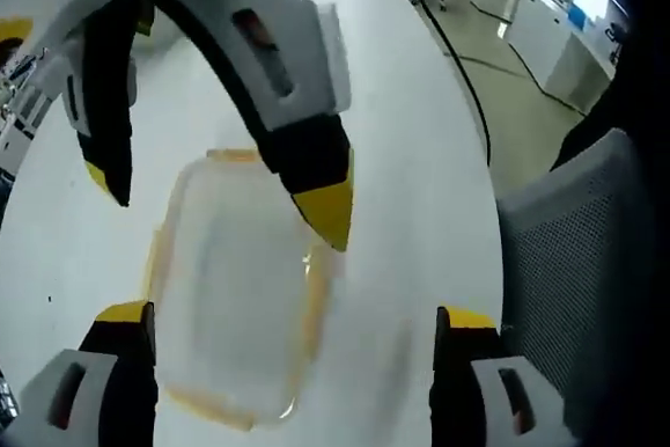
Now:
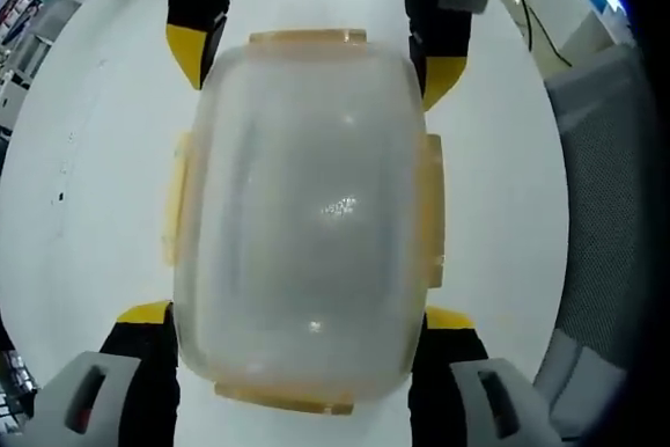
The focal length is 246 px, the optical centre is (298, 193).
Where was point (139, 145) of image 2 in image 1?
[101, 289]
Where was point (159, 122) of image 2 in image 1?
[112, 275]
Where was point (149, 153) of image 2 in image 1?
[108, 299]
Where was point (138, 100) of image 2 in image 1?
[97, 245]
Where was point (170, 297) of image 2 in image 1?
hidden
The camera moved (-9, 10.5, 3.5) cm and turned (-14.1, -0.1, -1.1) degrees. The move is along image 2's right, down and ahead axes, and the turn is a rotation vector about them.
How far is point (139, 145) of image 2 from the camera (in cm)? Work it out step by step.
In image 1: (101, 289)
Lens distortion: too large to triangulate
Depth ≈ 19.8 cm
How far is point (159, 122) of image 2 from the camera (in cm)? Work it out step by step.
In image 1: (112, 275)
Lens distortion: too large to triangulate
Depth ≈ 19.9 cm
